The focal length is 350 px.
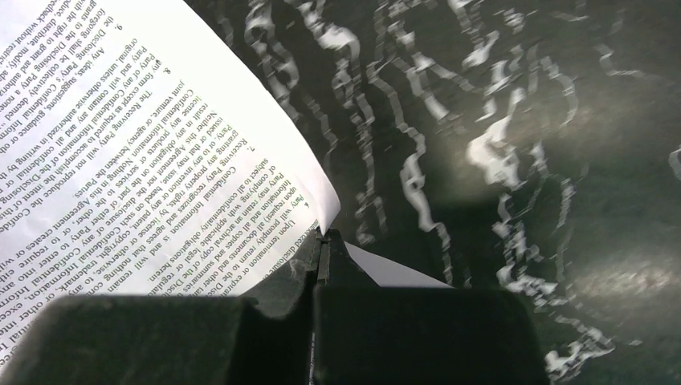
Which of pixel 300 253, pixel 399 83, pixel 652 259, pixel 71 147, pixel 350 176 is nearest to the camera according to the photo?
pixel 300 253

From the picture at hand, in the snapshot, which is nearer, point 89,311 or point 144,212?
point 89,311

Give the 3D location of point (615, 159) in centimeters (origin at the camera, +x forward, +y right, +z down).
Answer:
(18.5, 14.8, -2.0)

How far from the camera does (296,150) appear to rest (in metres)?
0.140

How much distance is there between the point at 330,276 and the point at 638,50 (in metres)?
0.202

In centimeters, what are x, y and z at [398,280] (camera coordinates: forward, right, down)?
(23.9, 3.9, 5.8)

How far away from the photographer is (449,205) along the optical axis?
230mm

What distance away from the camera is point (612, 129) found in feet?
0.606

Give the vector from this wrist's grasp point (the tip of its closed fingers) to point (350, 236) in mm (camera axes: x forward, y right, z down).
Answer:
(118, 15, 13)

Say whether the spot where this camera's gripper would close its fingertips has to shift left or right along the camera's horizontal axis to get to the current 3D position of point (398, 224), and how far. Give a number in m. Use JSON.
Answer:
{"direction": "right", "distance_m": 0.049}

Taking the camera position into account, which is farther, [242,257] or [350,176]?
[350,176]

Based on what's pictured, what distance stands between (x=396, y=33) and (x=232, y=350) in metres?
0.238

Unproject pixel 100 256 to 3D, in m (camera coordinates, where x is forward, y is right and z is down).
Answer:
(0.138, -0.096, 0.024)

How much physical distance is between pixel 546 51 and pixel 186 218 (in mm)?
208

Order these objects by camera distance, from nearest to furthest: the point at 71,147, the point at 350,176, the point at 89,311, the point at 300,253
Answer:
the point at 89,311 < the point at 300,253 < the point at 71,147 < the point at 350,176

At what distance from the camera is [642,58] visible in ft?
0.578

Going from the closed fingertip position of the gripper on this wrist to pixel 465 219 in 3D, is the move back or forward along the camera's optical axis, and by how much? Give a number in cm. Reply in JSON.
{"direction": "forward", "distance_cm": 7.6}

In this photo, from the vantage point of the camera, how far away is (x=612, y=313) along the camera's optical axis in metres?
0.193

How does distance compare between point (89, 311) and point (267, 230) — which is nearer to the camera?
point (89, 311)

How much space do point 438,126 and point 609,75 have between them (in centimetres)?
9.3

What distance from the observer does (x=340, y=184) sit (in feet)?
0.875

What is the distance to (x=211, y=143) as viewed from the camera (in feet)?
0.454

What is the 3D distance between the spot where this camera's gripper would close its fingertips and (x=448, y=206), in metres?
0.113

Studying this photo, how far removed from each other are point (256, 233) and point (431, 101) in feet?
0.487

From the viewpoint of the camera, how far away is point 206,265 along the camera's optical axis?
5.62 inches

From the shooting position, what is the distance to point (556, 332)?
8.16 inches

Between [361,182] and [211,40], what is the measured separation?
14.8cm
